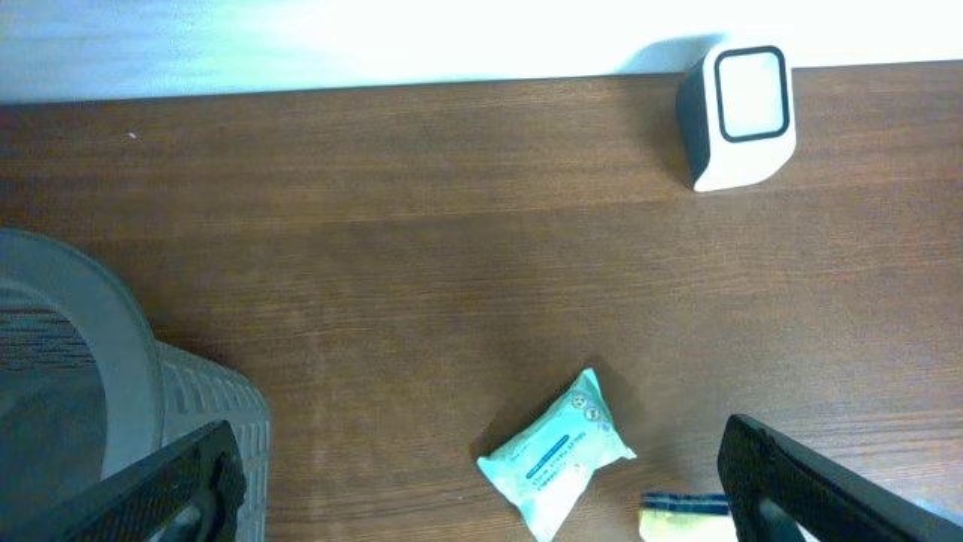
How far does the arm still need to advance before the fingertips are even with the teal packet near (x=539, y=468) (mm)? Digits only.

229

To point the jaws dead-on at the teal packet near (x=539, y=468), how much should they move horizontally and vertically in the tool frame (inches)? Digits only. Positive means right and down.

[+1.9, +10.3]

